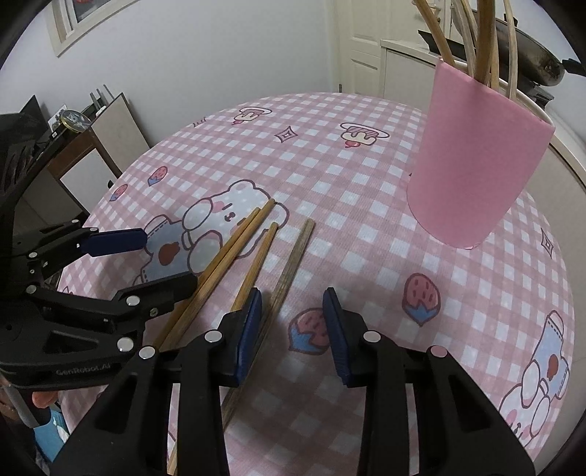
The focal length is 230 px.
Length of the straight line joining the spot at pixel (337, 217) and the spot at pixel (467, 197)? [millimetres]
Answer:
It comes to 88 millimeters.
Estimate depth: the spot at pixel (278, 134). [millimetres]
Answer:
Depth: 223 millimeters.
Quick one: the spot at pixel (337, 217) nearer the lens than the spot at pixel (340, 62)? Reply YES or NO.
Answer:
YES.
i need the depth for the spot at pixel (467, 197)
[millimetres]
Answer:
About 98 millimeters from the camera.
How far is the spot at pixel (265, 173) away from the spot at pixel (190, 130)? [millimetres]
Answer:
I get 170 millimeters.
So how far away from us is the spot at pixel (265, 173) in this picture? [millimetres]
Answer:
Maybe 189 millimeters.
